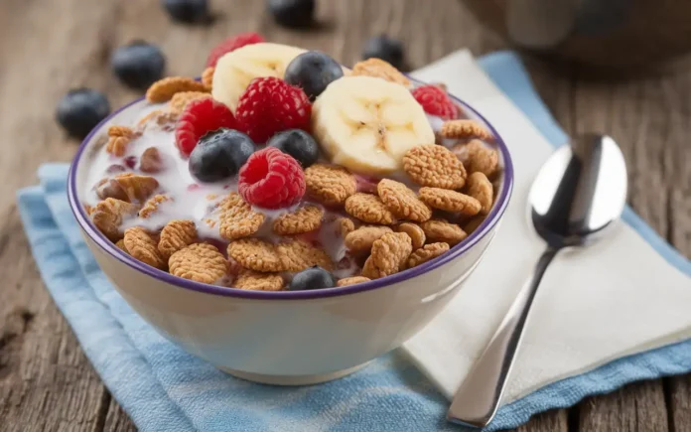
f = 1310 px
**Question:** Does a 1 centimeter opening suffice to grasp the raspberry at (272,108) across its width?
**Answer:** Nope.

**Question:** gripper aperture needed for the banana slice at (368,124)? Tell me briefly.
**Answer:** 3.6 centimeters, roughly.

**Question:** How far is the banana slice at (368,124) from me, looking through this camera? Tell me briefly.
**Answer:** Approximately 38.4 centimeters.

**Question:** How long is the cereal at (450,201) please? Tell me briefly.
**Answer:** Maybe 1.7 centimeters.

